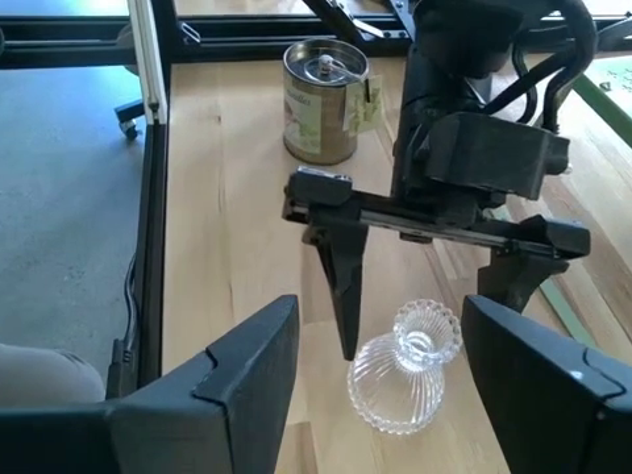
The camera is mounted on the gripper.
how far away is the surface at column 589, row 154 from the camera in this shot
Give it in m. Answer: 0.462 meters
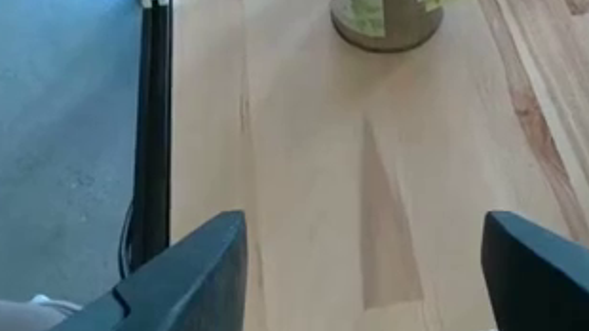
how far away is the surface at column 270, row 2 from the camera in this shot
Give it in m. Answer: 0.440 meters
